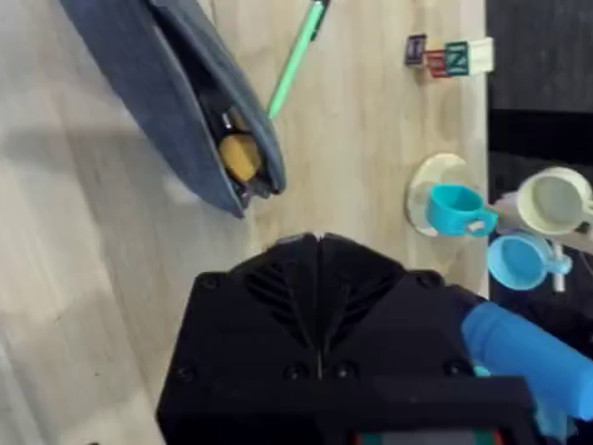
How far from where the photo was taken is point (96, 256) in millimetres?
385

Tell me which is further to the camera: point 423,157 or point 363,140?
point 423,157

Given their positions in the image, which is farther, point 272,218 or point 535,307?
point 535,307

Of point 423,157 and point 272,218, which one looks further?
point 423,157

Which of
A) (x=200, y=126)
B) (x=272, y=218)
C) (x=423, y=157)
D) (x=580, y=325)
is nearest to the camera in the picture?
(x=200, y=126)

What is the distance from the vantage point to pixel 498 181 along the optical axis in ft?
5.807

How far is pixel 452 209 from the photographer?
483 mm

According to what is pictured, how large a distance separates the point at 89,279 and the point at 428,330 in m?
0.329

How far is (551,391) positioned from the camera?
0.438 m

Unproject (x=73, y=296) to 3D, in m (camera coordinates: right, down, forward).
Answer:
(-0.185, 0.061, 0.385)

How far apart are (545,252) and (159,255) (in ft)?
1.156

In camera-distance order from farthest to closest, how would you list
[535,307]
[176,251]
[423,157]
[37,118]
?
[535,307]
[423,157]
[176,251]
[37,118]

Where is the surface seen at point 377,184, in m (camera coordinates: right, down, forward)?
(0.089, -0.042, 0.494)

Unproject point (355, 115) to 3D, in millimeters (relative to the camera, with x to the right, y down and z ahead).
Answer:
(60, -110, 460)

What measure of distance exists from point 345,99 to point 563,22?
71.69 inches

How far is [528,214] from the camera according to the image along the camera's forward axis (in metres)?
0.403

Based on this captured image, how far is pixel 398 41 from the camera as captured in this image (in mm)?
461

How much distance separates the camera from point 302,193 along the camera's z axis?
0.455m

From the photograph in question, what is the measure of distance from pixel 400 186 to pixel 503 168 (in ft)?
4.768

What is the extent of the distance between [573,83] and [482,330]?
1.845m

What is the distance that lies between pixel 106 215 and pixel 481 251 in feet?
1.506

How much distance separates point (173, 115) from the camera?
1.049 ft

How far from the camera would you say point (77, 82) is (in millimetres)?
347
